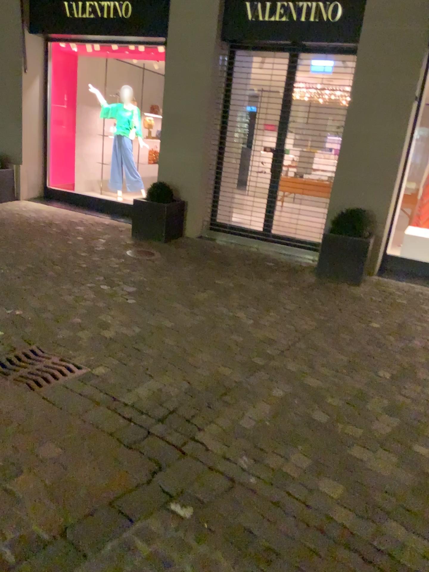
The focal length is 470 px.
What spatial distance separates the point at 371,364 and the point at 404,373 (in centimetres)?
22

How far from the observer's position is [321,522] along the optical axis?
1.84 m

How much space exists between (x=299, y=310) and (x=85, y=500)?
272cm

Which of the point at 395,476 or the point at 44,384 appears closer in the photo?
the point at 395,476

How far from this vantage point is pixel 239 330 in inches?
142

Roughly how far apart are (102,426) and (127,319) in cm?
137

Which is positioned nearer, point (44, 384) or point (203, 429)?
point (203, 429)

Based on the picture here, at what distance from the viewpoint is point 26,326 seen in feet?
10.8

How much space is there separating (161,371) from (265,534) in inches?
51.8

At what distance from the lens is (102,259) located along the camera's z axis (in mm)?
4906

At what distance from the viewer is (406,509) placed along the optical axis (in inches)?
77.4

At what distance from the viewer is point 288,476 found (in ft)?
6.88

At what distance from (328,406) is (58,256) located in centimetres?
325

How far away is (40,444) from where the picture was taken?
2.10m

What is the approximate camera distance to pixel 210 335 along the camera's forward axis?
3.47 m

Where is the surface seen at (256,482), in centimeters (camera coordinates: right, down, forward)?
(19, 87, 203)

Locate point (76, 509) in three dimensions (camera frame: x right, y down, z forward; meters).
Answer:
(-0.51, 0.85, 1.75)

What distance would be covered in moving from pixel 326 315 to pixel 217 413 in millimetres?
1919

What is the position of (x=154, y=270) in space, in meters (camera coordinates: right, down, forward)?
(-0.59, -0.09, 4.72)

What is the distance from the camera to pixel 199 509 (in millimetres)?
1831
